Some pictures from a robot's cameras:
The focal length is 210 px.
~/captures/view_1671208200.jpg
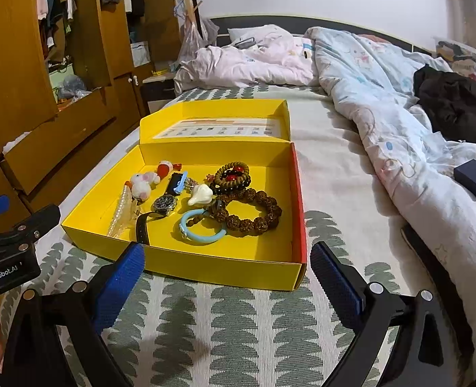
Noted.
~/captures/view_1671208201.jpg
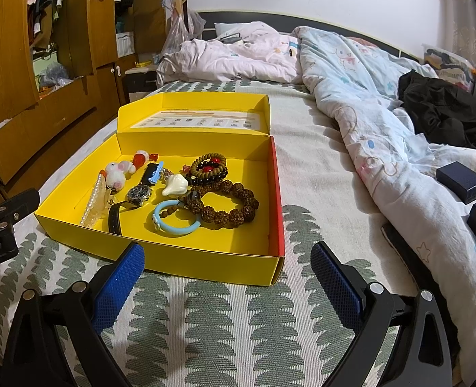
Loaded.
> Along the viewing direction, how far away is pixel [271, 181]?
0.283 meters.
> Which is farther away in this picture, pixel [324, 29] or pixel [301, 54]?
Pixel [324, 29].
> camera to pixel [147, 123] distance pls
0.428 meters.
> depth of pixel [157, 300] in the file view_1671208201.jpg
0.191 meters.
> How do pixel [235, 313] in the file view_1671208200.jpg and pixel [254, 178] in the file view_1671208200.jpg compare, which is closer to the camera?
Pixel [235, 313] in the file view_1671208200.jpg.
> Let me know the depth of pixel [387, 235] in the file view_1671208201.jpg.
0.269 meters.
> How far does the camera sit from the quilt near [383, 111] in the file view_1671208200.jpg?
0.398 meters.
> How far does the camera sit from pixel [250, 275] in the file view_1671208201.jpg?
0.188 meters.
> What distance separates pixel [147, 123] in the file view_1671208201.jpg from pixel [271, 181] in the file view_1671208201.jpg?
0.325 meters.
